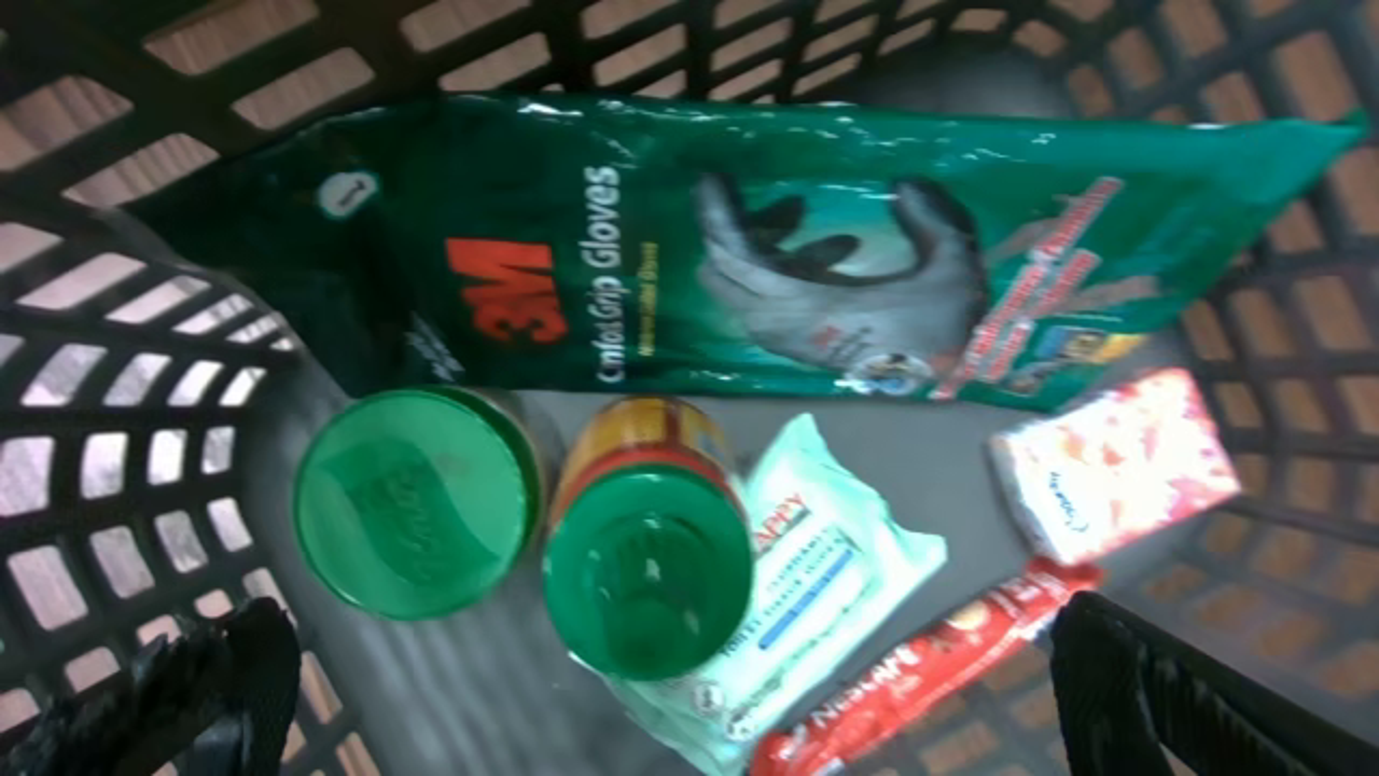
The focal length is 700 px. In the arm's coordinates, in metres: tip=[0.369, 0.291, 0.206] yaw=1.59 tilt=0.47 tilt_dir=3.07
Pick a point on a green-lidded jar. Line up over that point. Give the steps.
Green-lidded jar: at (649, 548)
Where the gripper would land: (676, 560)
Offset right in the image: about -0.005 m
Offset up in the image: about 0.003 m
Image right, in the arm's axes = (cos(yaw), sin(yaw)) = (cos(1.59), sin(1.59)) = (-0.019, 1.000)
Image up, in the arm's axes = (-sin(yaw), cos(yaw)) = (-1.000, -0.019)
Move = offset right * image right + offset up * image up = -0.005 * (-0.019, 1.000) + 0.003 * (-1.000, -0.019) = (-0.003, -0.005) m
Goal = tip + move = (0.369, 0.291) + (-0.003, -0.005) = (0.366, 0.286) m
Length of the move = sqrt((-0.003)^2 + (-0.005)^2) = 0.006 m
Lined up already (within 0.02 m)? 0.006 < 0.02, so yes
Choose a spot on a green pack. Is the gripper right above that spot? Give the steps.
Green pack: at (576, 244)
Where the gripper would land: (676, 560)
Offset right in the image: about -0.027 m
Offset up in the image: about 0.075 m
Image right, in the arm's axes = (cos(yaw), sin(yaw)) = (cos(1.59), sin(1.59)) = (-0.019, 1.000)
Image up, in the arm's axes = (-sin(yaw), cos(yaw)) = (-1.000, -0.019)
Move = offset right * image right + offset up * image up = -0.027 * (-0.019, 1.000) + 0.075 * (-1.000, -0.019) = (-0.074, -0.028) m
Goal = tip + move = (0.369, 0.291) + (-0.074, -0.028) = (0.295, 0.263) m
Length of the move = sqrt((-0.074)^2 + (-0.028)^2) = 0.079 m
Lined up (within 0.02 m)? 0.079 >= 0.02, so no
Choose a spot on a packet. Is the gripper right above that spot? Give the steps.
Packet: at (845, 561)
Where the gripper would land: (676, 560)
Offset right in the image: about 0.066 m
Offset up in the image: about -0.027 m
Image right, in the arm's axes = (cos(yaw), sin(yaw)) = (cos(1.59), sin(1.59)) = (-0.019, 1.000)
Image up, in the arm's axes = (-sin(yaw), cos(yaw)) = (-1.000, -0.019)
Move = offset right * image right + offset up * image up = 0.066 * (-0.019, 1.000) + (-0.027) * (-1.000, -0.019) = (0.026, 0.067) m
Goal = tip + move = (0.369, 0.291) + (0.026, 0.067) = (0.395, 0.358) m
Length of the move = sqrt(0.026^2 + 0.067^2) = 0.072 m
Lined up (within 0.02 m)? 0.072 >= 0.02, so no
